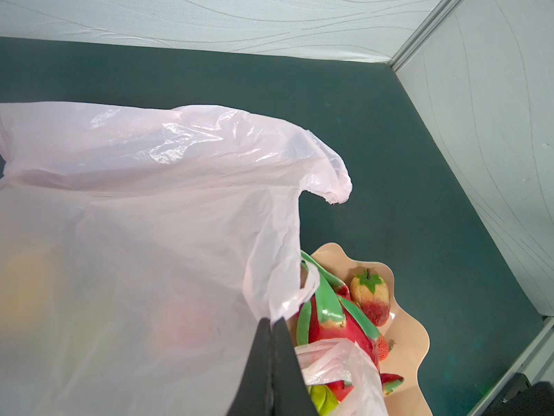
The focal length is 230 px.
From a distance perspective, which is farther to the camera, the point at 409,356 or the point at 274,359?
the point at 409,356

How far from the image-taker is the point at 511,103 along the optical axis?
0.531 metres

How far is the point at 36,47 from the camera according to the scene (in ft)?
1.075

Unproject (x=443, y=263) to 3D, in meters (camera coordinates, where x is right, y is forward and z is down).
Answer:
(0.342, 0.491, 0.106)

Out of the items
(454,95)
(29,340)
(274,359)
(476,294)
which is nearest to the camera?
(274,359)

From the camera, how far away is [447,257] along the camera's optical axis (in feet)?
1.650

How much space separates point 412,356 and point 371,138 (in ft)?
1.322

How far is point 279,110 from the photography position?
0.463 metres

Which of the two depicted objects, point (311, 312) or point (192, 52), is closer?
point (311, 312)

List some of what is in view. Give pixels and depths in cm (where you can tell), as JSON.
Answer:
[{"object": "dragon fruit", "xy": [337, 331], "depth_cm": 25.9}, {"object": "pale-pink plastic bag", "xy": [121, 216]}]

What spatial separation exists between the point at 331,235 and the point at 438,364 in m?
0.269

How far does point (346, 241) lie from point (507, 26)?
0.575 metres

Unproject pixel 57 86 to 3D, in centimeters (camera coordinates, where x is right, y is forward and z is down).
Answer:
(-31.5, 32.1, -16.3)

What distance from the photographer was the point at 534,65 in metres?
0.488

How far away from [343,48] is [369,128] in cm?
20.6

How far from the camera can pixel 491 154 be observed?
0.582 meters

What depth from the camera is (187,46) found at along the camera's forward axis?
43.6 cm

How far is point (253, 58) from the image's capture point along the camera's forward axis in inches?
19.08
